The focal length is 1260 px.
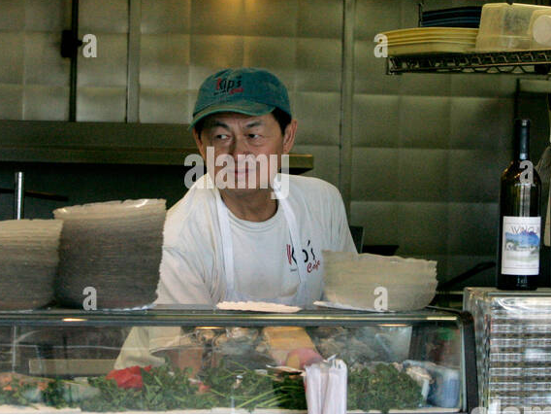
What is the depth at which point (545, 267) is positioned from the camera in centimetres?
532

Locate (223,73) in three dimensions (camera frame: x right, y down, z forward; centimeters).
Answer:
(-19, -49, 467)

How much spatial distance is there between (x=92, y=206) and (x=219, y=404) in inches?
24.9

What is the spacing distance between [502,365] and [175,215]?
1.52 meters

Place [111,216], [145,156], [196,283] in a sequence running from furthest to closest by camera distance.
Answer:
[145,156], [196,283], [111,216]

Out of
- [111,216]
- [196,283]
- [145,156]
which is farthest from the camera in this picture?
[145,156]

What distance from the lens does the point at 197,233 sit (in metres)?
4.64

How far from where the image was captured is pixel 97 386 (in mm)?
3295

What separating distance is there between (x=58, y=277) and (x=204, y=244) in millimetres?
1356

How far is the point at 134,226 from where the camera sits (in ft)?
10.9

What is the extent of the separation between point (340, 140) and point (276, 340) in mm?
4315

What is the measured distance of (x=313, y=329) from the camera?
346 centimetres

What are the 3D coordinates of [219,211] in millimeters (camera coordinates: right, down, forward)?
(-206, 16, 4640)

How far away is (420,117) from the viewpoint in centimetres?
777

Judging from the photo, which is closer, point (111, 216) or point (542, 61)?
point (111, 216)

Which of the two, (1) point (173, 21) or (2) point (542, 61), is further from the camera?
(1) point (173, 21)

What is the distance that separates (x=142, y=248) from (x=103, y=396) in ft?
1.31

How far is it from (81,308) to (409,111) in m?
4.71

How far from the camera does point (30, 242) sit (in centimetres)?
322

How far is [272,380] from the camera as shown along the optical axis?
11.2 feet

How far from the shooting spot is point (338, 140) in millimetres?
7652

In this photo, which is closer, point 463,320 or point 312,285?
point 463,320

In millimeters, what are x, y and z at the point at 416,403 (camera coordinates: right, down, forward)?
(392, 546, 3517)
